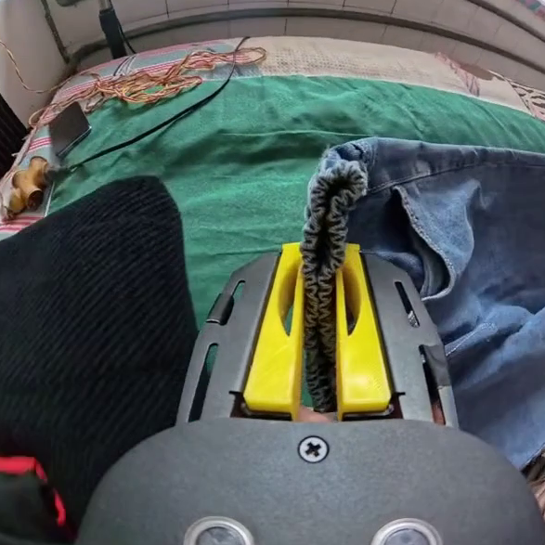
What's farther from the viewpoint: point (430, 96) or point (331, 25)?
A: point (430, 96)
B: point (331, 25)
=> B
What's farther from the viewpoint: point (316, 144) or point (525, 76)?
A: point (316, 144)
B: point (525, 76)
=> B
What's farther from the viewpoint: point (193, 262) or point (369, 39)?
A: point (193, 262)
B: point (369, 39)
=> B
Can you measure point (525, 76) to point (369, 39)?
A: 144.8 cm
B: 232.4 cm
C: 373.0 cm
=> A
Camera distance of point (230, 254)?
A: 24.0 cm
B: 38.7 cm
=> B
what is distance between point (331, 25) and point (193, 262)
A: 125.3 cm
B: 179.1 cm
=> A
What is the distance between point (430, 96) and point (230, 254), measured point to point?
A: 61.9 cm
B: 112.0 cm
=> A
